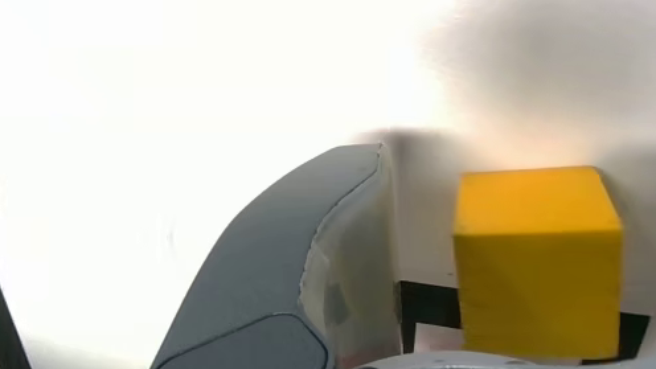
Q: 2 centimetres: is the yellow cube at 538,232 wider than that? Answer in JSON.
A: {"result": true}
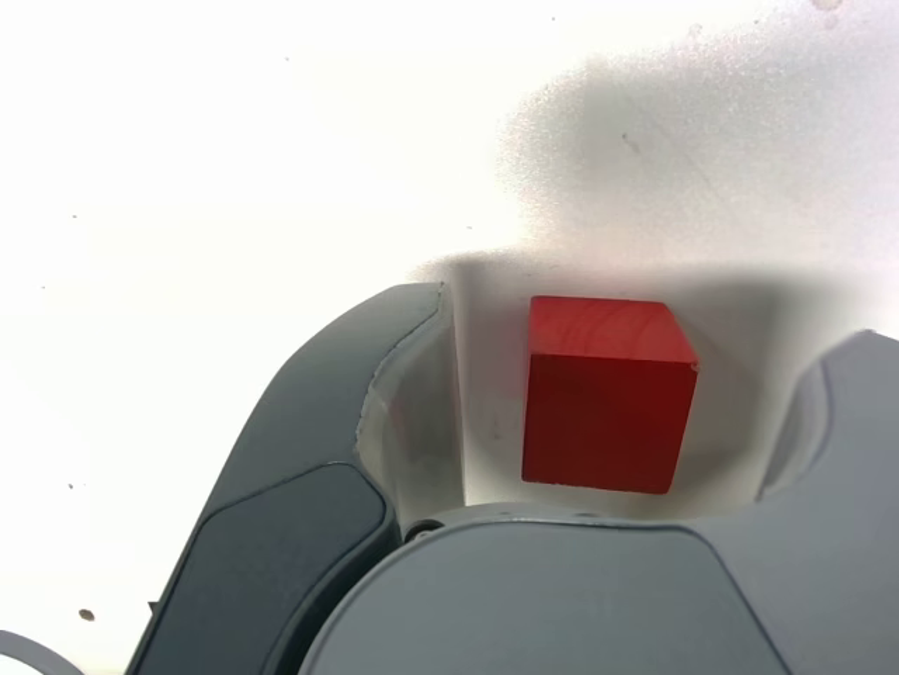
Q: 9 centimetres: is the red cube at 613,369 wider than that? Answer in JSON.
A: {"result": false}
